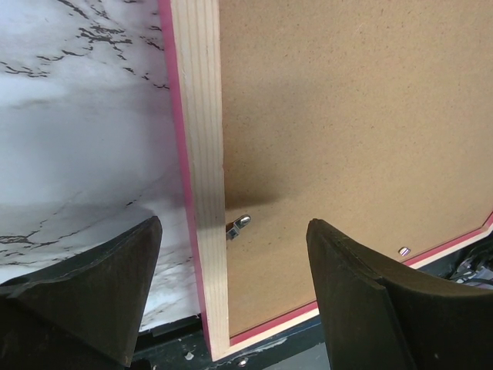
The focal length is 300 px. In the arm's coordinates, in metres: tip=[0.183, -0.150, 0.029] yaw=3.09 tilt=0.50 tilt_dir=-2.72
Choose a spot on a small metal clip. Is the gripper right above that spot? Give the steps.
Small metal clip: at (233, 227)
Where the gripper would land: (225, 210)
Gap right in the picture ≈ 0.004 m
Gap up in the picture ≈ -0.013 m
Picture right, in the arm's axes = (cos(yaw), sin(yaw)) = (cos(3.09), sin(3.09)) = (-0.999, 0.052)
Picture up, in the arm's axes = (-sin(yaw), cos(yaw)) = (-0.052, -0.999)
Move = gap right * picture right + gap up * picture up = 0.004 * (-0.999, 0.052) + (-0.013) * (-0.052, -0.999) = (-0.003, 0.013) m
Goal = tip + move = (0.183, -0.150) + (-0.003, 0.013) = (0.180, -0.137) m
Distance to move = sqrt((-0.003)^2 + 0.013^2) = 0.013 m
Lined up (within 0.02 m)? 0.013 < 0.02, so yes
